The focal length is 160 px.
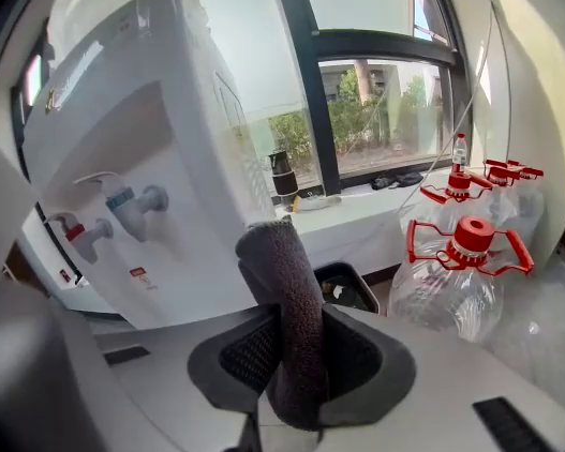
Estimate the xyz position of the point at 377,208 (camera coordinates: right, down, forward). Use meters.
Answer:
(0.332, -0.063, 0.506)

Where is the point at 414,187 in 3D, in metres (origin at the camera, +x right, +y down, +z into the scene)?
(0.560, -0.168, 0.553)

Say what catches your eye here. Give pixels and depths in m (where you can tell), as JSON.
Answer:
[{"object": "dark grey cloth", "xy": [286, 300], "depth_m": 0.089}, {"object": "red tap", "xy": [79, 236]}, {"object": "blue tap", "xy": [136, 201]}]

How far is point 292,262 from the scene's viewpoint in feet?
0.311

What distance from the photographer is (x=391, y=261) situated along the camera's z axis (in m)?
0.565

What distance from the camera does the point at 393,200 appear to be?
20.27 inches

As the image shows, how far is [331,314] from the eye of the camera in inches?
3.17

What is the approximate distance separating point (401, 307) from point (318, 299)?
0.304 meters

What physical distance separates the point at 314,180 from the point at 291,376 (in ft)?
2.498

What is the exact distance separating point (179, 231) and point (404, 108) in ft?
3.670

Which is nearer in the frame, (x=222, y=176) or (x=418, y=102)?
(x=222, y=176)

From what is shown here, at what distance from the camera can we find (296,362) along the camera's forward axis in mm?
81

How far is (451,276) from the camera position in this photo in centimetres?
17.2

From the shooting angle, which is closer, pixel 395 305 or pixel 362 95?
pixel 395 305

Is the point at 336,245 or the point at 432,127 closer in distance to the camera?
the point at 336,245

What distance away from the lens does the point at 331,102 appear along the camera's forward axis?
1.989 feet

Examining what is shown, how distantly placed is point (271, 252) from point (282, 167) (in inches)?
22.00

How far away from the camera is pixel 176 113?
10.2 centimetres
